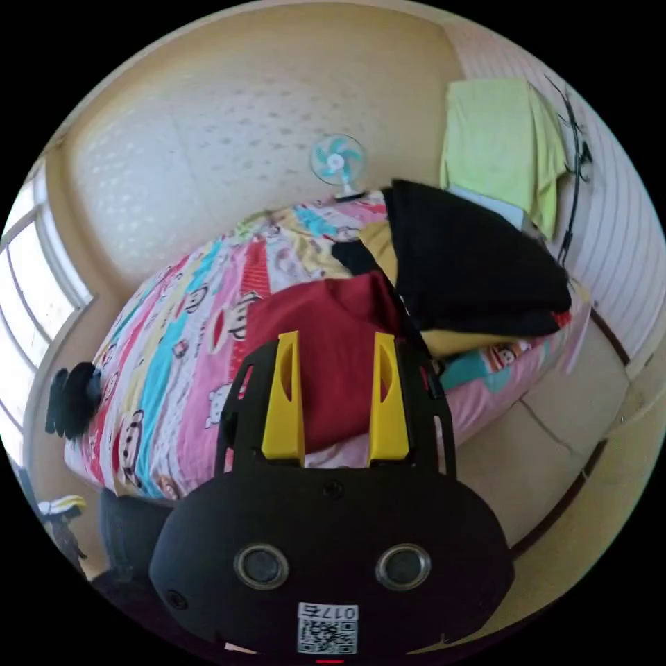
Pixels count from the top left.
Where along the depth axis is the point at x=270, y=282, counting from the camera? No need to be exact.
roughly 54 cm
Distance from camera to the point at x=429, y=297: does it exceed 9 cm? Reply YES or NO.
YES
Tell me the distance between the camera and the point at x=185, y=253. No need to be exact.
roughly 126 cm
What depth does the camera see the point at x=348, y=203 at? No need to be exact.
roughly 101 cm
So how far away from us is the point at x=342, y=200 in this picture? No need to be exact.
roughly 111 cm
How far off is the point at x=175, y=381 from whoever took this picture? No need to be exact.
roughly 37 cm
